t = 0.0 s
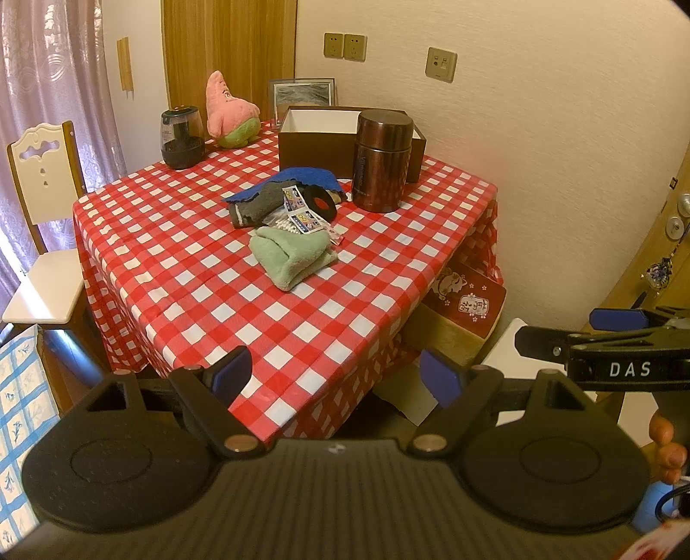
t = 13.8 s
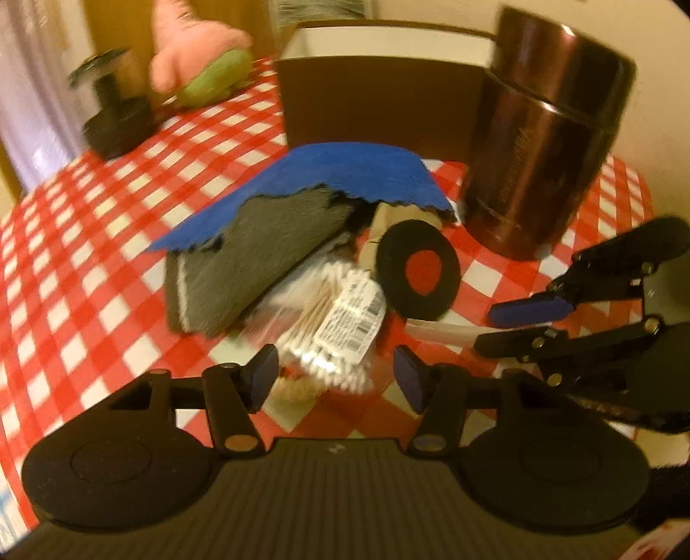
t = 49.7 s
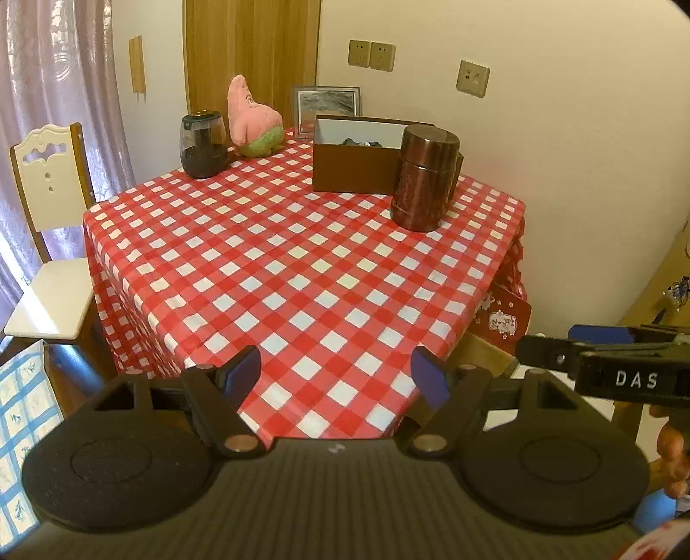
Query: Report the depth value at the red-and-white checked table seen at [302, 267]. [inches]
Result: 20.9 inches
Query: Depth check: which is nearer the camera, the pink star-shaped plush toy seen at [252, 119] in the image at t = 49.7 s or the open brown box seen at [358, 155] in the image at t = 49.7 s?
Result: the open brown box
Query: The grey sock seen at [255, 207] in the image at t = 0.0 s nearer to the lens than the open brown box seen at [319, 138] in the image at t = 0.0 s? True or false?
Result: true
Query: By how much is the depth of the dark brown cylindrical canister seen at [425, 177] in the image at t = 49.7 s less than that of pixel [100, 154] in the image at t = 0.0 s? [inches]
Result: 27.0 inches
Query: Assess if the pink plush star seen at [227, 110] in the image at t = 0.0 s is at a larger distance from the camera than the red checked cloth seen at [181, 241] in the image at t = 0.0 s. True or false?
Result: true
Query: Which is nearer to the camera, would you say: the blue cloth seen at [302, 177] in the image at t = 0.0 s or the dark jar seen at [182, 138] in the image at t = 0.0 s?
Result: the blue cloth
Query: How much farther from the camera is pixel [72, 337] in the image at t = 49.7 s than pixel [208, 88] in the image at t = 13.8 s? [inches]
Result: 12.5 inches
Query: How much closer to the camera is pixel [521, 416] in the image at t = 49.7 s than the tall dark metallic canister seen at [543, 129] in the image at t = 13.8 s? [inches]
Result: 3.9 inches
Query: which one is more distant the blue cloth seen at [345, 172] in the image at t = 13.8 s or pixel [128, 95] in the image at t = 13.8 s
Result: pixel [128, 95] in the image at t = 13.8 s
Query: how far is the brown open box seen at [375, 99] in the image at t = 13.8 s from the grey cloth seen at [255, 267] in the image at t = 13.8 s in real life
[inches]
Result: 8.0 inches
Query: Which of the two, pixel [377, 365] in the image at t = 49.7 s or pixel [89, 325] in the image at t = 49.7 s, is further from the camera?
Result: pixel [89, 325] in the image at t = 49.7 s
